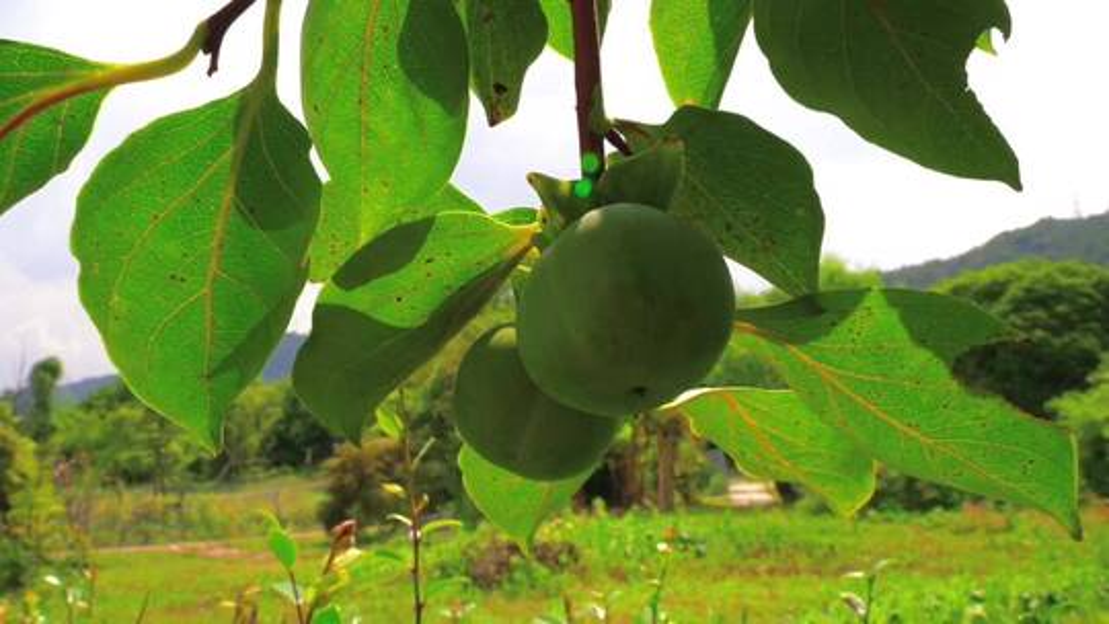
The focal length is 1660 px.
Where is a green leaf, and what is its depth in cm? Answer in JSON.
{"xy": [200, 251], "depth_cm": 45.2}
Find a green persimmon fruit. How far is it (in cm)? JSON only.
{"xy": [625, 310], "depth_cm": 44.6}
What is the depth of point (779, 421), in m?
0.456
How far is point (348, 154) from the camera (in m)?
0.453
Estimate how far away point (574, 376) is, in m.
0.446
